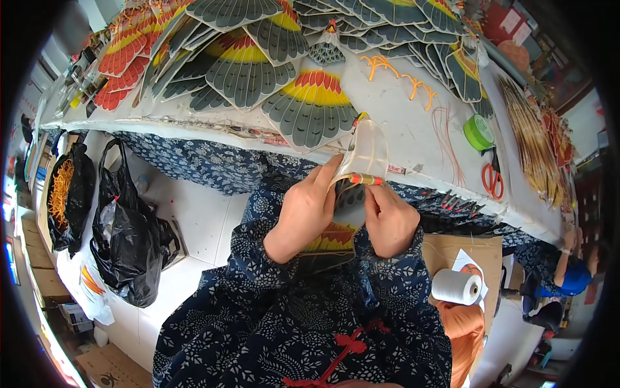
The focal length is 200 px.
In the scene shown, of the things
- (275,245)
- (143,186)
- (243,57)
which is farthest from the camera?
(143,186)

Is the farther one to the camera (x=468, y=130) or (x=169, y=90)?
(x=468, y=130)

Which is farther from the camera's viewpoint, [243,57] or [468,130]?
[468,130]

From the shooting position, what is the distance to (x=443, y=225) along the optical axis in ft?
2.65

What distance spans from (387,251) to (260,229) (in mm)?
213

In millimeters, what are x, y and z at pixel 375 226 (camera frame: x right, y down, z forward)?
(89, 38, 266)

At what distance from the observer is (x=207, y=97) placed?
1.263ft

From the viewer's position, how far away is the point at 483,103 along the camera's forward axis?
0.48 m

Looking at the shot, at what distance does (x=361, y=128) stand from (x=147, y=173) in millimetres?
1691

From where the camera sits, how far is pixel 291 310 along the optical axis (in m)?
0.32

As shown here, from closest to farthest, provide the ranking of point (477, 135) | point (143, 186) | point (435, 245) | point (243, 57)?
point (243, 57) < point (477, 135) < point (435, 245) < point (143, 186)

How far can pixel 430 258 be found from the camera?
590 mm

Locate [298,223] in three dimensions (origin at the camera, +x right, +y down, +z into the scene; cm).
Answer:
(-1.7, 3.3, 26.6)

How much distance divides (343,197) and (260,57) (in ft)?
1.20

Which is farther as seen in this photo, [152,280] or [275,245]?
[152,280]

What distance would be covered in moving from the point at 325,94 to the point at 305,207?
0.914 feet

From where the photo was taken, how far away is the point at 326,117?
38.6 centimetres

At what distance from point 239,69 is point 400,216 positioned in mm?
438

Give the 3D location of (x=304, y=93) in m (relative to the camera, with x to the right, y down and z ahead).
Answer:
(-0.014, -0.227, 0.391)

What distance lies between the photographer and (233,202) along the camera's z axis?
1.19 meters

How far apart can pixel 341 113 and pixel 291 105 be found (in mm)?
108

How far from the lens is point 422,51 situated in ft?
1.45

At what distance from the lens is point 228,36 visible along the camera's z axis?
38.3cm
